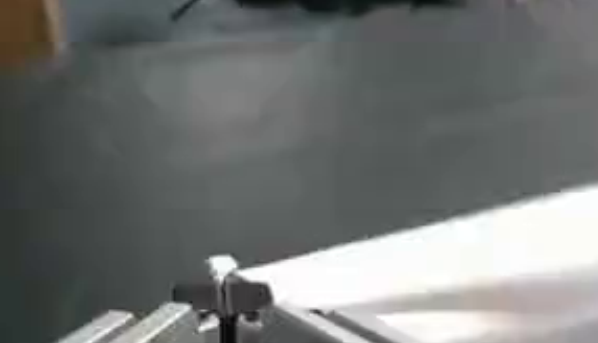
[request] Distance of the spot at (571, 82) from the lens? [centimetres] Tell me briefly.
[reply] I'd say 52.0 centimeters.
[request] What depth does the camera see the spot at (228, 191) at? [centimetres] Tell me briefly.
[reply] Roughly 40.9 centimeters from the viewpoint.
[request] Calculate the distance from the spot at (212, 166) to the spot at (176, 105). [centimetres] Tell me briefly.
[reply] Close to 7.6 centimeters.
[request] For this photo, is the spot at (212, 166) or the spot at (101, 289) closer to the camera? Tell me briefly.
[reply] the spot at (101, 289)
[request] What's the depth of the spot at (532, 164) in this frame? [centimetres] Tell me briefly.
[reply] 44.2 centimeters from the camera.
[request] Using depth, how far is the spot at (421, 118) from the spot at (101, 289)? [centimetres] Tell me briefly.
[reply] The distance is about 24.6 centimeters.
